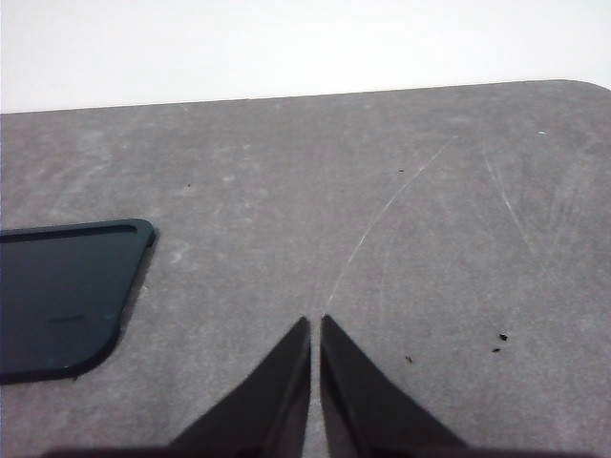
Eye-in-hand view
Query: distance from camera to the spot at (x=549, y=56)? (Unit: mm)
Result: Approx. 678 mm
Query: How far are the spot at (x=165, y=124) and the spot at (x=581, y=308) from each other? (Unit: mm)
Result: Approx. 538 mm
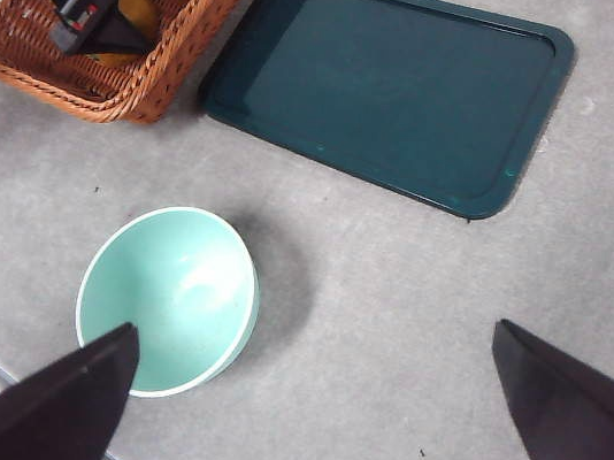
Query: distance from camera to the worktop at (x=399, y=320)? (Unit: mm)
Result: Approx. 344 mm
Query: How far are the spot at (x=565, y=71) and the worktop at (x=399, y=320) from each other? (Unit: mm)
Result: Approx. 214 mm
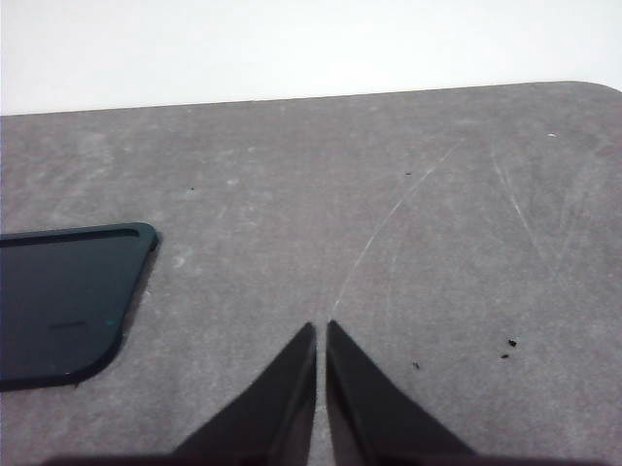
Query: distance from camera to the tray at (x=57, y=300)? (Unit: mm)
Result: Approx. 309 mm
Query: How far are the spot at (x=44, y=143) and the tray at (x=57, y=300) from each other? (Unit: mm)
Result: Approx. 353 mm
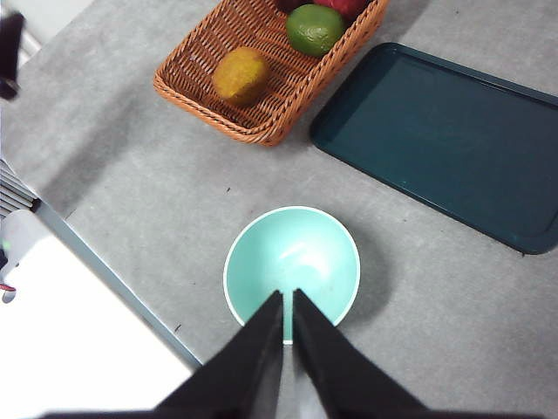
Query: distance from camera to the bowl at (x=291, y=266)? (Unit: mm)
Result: Approx. 396 mm
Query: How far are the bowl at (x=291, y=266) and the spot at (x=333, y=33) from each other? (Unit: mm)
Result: Approx. 265 mm
